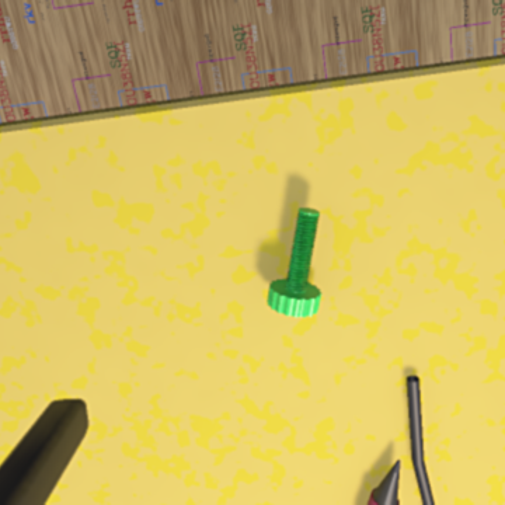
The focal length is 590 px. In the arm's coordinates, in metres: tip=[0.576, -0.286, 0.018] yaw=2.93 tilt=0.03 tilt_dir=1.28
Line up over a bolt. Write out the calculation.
Bolt: pixel (296, 286)
Where the gripper would land: (307, 236)
Offset right in the picture ≈ -0.004 m
Offset up in the picture ≈ -0.018 m
Picture right, in the arm's axes = (cos(yaw), sin(yaw)) = (cos(2.93), sin(2.93)) = (-0.978, 0.210)
Picture up, in the arm's axes = (-sin(yaw), cos(yaw)) = (-0.210, -0.978)
Move = offset right × picture right + offset up × picture up = -0.004 × (-0.978, 0.210) + (-0.018) × (-0.210, -0.978) = (0.008, 0.017) m
New position = tip + move = (0.576, -0.286) + (0.008, 0.017) = (0.584, -0.269) m
Distance to move = √(0.008² + 0.017²) = 0.019 m
Lined up before the move (within 0.02 m)? 0.019 < 0.02, so yes
